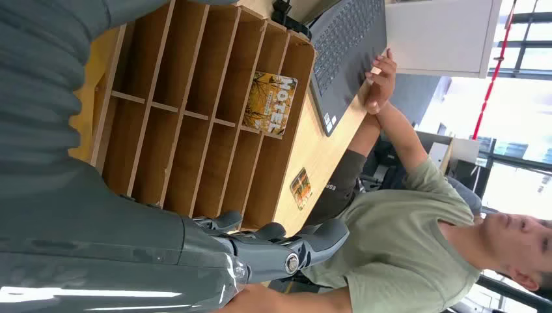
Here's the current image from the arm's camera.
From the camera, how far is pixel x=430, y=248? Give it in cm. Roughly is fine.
80 cm.
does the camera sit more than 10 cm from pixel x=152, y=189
Yes.
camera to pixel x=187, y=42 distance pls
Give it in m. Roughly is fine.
0.23 m.
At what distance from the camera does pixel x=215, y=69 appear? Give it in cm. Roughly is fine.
25 cm.
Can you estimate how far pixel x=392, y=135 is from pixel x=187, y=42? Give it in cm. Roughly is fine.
81 cm.
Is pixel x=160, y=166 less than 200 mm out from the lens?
No.
